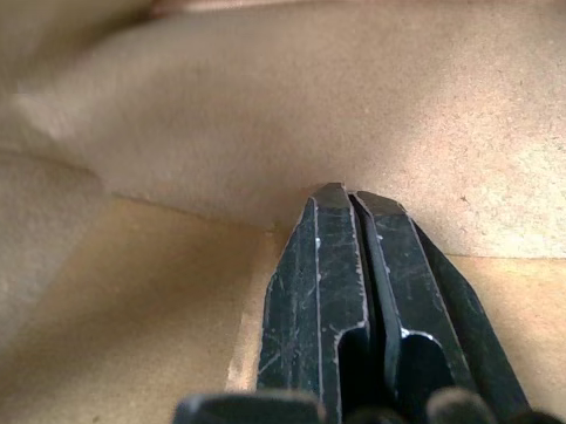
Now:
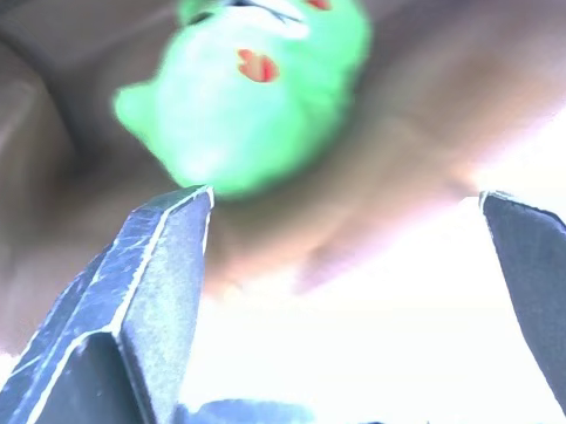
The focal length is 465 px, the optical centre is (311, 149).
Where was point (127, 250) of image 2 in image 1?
on the gripper
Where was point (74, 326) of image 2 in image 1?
on the gripper
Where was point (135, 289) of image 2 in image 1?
on the gripper
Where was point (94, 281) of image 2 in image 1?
on the gripper
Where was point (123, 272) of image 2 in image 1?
on the gripper
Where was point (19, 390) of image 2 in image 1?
on the gripper
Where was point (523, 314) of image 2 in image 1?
on the gripper
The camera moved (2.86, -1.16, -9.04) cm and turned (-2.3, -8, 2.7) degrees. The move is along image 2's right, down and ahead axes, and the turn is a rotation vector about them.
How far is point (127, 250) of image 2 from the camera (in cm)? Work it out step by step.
Same point in image 1: it moves with the camera, so can't triangulate
Depth by eye ≈ 7.2 cm
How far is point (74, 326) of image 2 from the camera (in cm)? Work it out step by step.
Same point in image 1: it moves with the camera, so can't triangulate
Depth by eye ≈ 5.9 cm
